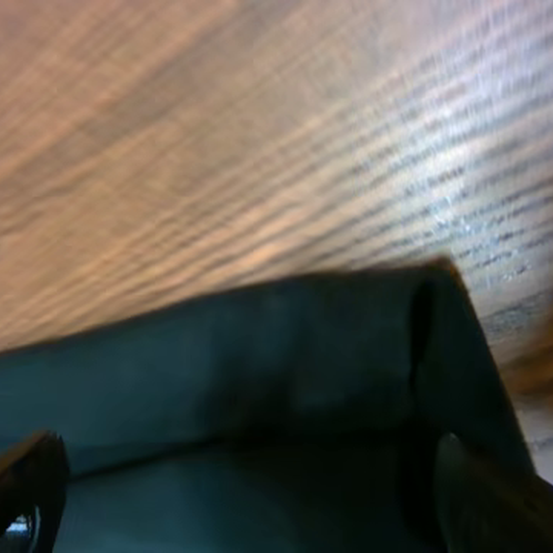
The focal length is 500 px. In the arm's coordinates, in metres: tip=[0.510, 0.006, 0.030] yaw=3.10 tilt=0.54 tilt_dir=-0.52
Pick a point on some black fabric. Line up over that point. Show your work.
Black fabric: pixel (234, 406)
Where the gripper would land: (316, 389)
Offset right in the image: about -0.025 m
Offset up in the image: about -0.011 m
Image right, in the arm's axes = (cos(yaw), sin(yaw)) = (cos(3.10), sin(3.10)) = (-0.999, 0.042)
Image up, in the arm's axes = (-sin(yaw), cos(yaw)) = (-0.042, -0.999)
Move = offset right * image right + offset up * image up = -0.025 * (-0.999, 0.042) + (-0.011) * (-0.042, -0.999) = (0.025, 0.010) m
Goal = tip + move = (0.510, 0.006) + (0.025, 0.010) = (0.535, 0.016) m
Distance to move = sqrt(0.025^2 + 0.010^2) = 0.027 m
Lined up to begin with (within 0.02 m)? 0.027 >= 0.02, so no
